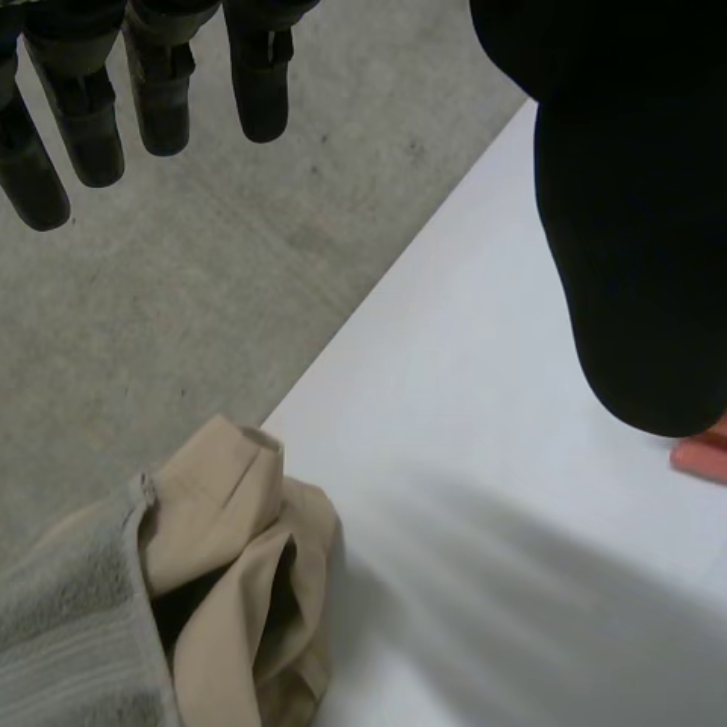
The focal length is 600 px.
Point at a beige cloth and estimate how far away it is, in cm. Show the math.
Position in the image: (237, 536)
Endpoints: (144, 569), (325, 579)
Size in pixels = √((325 - 144)² + (579 - 569)²) = 181 px
Real size ≈ 8.4 cm
Distance from the camera = focal length · real size / size in pixels = 600 · 8.4 / 181 = 27.8 cm
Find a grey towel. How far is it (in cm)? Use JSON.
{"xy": [55, 644], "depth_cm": 25.4}
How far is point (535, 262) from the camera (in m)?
0.461
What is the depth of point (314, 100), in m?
0.710
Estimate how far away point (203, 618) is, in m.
0.246
